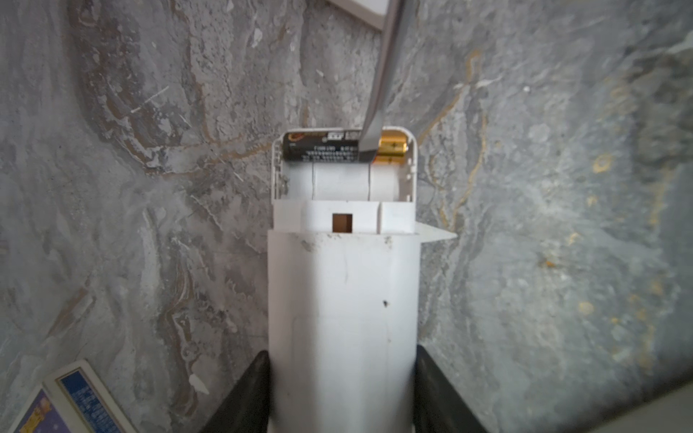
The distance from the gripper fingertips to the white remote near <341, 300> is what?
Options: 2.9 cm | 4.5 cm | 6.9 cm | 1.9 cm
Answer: 2.9 cm
